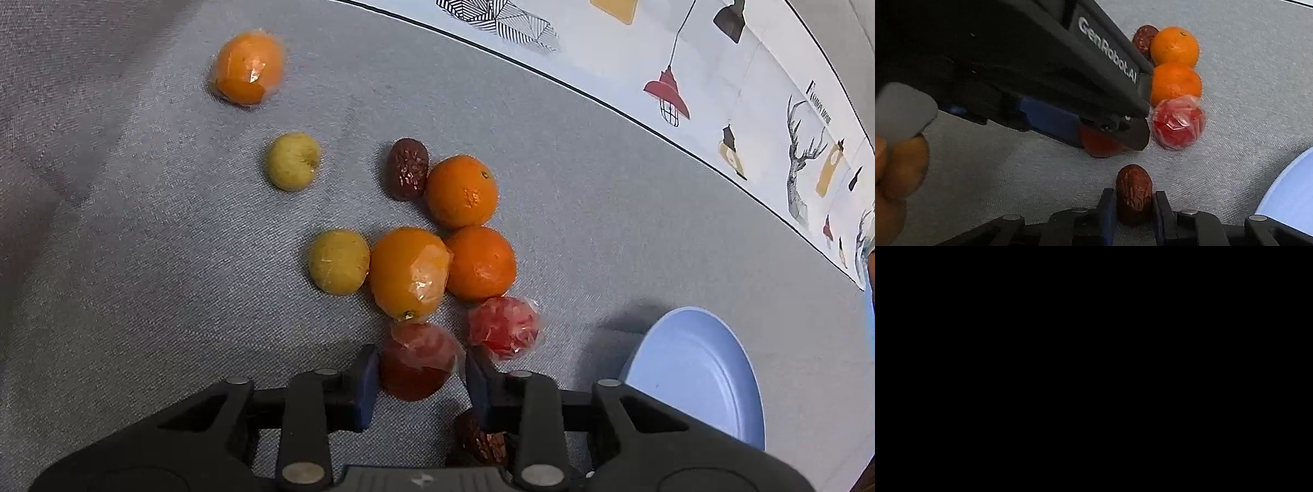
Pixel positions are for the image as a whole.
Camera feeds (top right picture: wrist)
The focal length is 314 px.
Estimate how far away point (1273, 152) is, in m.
0.189
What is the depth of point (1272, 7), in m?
0.296
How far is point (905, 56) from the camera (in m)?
0.073
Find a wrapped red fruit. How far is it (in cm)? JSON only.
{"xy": [1178, 123], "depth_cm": 17.8}
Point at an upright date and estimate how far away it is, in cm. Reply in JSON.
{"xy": [1134, 193], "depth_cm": 14.7}
